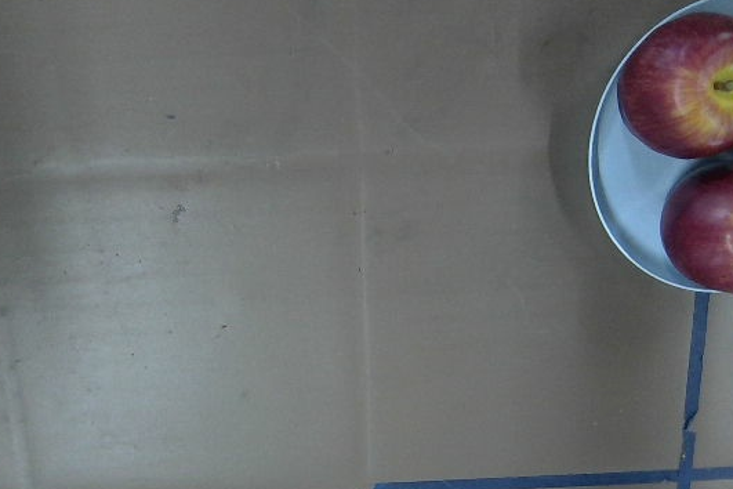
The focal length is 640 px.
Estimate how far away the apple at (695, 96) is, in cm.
34.0
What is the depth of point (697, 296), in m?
0.432
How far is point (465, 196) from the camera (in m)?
0.414
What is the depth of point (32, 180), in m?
0.408
